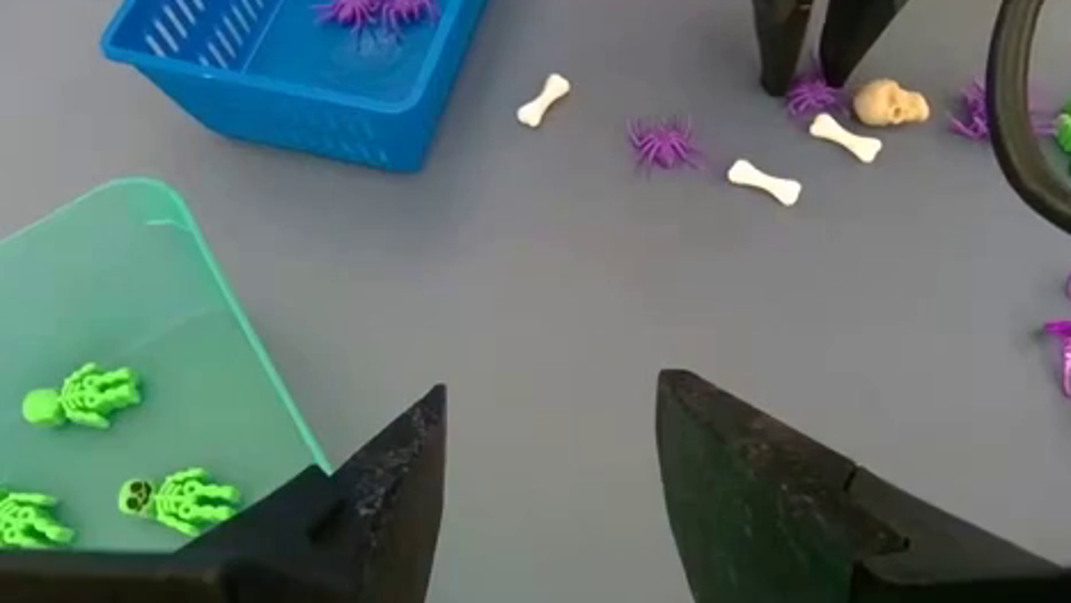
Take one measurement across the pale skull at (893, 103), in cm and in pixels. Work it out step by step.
True span ≈ 2.5 cm
Opposite edges: (854, 103), (925, 103)
Apparent span = 925 - 854 = 71 px
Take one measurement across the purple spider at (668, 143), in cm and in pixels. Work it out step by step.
True span ≈ 2.3 cm
Opposite edges: (631, 143), (693, 143)
Apparent span = 693 - 631 = 62 px
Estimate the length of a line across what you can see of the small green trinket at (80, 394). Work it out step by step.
True span ≈ 3.4 cm
Opposite edges: (31, 392), (141, 397)
Apparent span = sqrt((141 - 31)^2 + (397 - 392)^2) = 110 px
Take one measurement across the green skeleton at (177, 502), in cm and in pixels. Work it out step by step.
True span ≈ 1.7 cm
Opposite edges: (169, 525), (190, 467)
Apparent span = sqrt((190 - 169)^2 + (525 - 467)^2) = 62 px
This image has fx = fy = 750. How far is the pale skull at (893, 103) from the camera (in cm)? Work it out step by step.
Depth = focal length * true span / apparent span = 750 * 2.5 / 71 = 26.4 cm
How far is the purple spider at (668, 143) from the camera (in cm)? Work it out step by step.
Depth = focal length * true span / apparent span = 750 * 2.3 / 62 = 27.8 cm
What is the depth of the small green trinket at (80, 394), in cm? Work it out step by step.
Depth = focal length * true span / apparent span = 750 * 3.4 / 110 = 23.2 cm
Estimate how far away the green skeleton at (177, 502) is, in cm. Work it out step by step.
Depth = focal length * true span / apparent span = 750 * 1.7 / 62 = 20.6 cm
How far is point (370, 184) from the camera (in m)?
0.277
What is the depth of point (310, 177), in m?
0.281
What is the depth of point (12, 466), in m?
0.237
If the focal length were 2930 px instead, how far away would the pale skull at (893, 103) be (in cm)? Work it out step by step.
Depth = focal length * true span / apparent span = 2930 * 2.5 / 71 = 103.2 cm
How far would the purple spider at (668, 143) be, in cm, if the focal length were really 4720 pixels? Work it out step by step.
Depth = focal length * true span / apparent span = 4720 * 2.3 / 62 = 175.1 cm
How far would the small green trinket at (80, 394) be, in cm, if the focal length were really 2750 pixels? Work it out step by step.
Depth = focal length * true span / apparent span = 2750 * 3.4 / 110 = 85.0 cm
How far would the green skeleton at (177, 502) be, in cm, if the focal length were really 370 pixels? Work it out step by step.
Depth = focal length * true span / apparent span = 370 * 1.7 / 62 = 10.1 cm
